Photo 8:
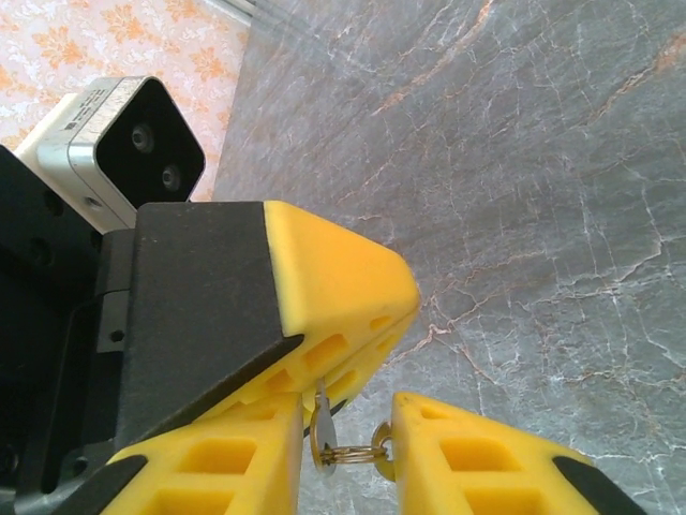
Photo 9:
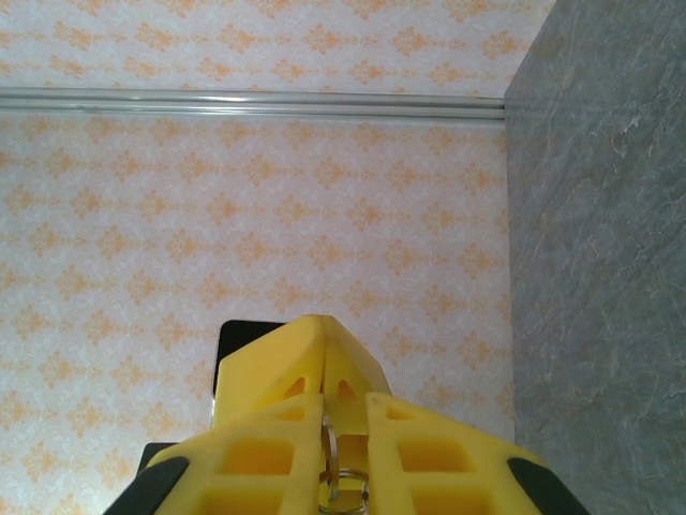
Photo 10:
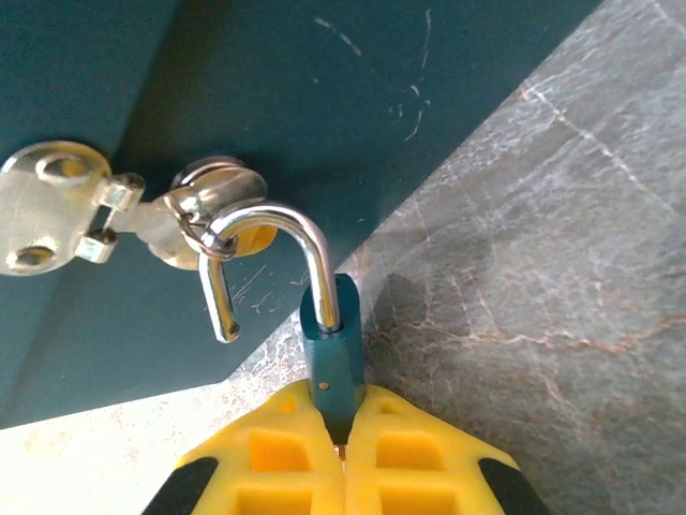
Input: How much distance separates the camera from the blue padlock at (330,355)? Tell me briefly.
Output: Close to 75 mm.
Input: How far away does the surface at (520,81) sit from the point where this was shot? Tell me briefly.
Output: That's 75 mm.
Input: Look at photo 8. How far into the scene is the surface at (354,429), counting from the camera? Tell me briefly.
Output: Depth: 247 mm.
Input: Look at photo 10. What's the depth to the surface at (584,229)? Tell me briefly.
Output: 68 mm.
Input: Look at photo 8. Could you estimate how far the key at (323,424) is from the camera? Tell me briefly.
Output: Maybe 94 mm.
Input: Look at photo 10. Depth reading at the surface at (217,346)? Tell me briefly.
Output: 112 mm or so.
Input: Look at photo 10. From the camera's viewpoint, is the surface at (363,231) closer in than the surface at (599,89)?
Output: No.
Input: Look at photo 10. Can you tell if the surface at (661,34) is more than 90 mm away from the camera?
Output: No.
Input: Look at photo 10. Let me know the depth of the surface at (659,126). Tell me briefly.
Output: The depth is 62 mm.
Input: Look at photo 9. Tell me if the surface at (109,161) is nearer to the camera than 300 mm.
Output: No.
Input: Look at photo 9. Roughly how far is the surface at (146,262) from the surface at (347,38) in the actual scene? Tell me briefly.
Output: ~485 mm
